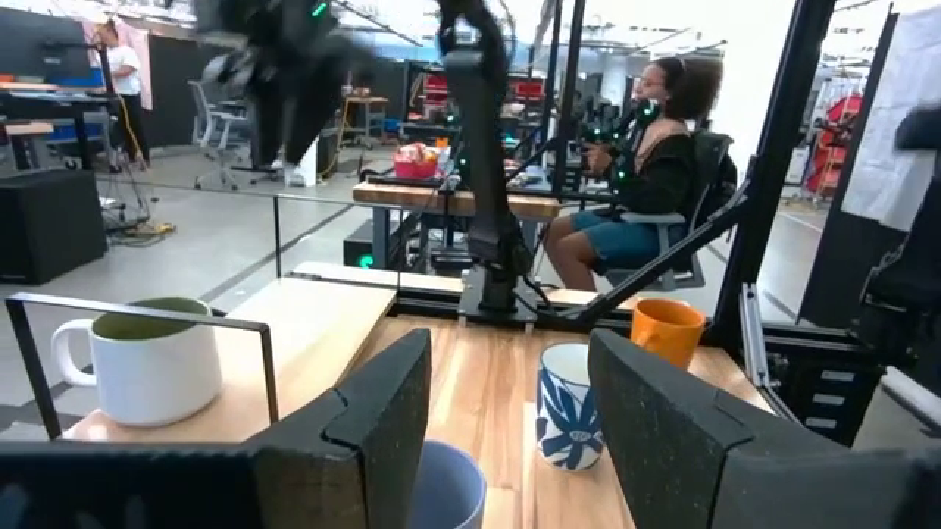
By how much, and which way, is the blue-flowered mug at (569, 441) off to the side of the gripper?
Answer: right by 3.2 inches
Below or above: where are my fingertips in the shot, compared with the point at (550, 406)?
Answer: above
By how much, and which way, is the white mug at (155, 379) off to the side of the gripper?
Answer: left by 11.1 inches
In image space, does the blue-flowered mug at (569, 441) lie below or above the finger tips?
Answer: below
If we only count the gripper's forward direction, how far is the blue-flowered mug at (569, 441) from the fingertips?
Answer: 11.0 inches
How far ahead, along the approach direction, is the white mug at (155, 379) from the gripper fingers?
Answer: 9.8 inches
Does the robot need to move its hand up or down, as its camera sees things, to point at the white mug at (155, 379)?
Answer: down
